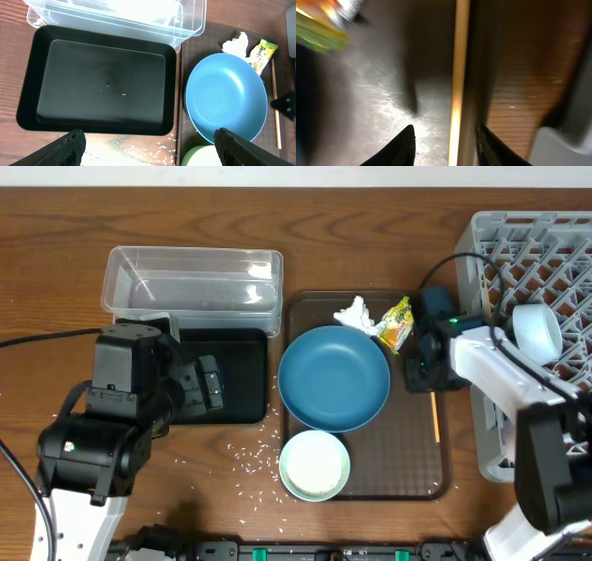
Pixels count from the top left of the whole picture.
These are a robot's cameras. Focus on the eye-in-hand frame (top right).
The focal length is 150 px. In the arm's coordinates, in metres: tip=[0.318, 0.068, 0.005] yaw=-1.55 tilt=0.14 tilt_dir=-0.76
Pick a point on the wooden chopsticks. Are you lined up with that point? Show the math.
Wooden chopsticks: pixel (458, 69)
Going straight down, the gripper lands at: (440, 125)
Offset right in the image ≈ 0.010 m
Offset up in the image ≈ 0.042 m
Image right, in the arm's axes = (cos(yaw), sin(yaw)) = (cos(-1.55), sin(-1.55)) = (0.021, -1.000)
Image up, in the arm's axes = (-sin(yaw), cos(yaw)) = (1.000, 0.021)
Move = offset right · image right + offset up · image up = 0.010 · (0.021, -1.000) + 0.042 · (1.000, 0.021) = (0.042, -0.009) m
New position = tip + move = (0.318, 0.068) + (0.042, -0.009) = (0.360, 0.059) m
Distance to move = √(0.042² + (-0.009)²) = 0.043 m
Lined up (within 0.02 m)? 0.043 ≥ 0.02, so no
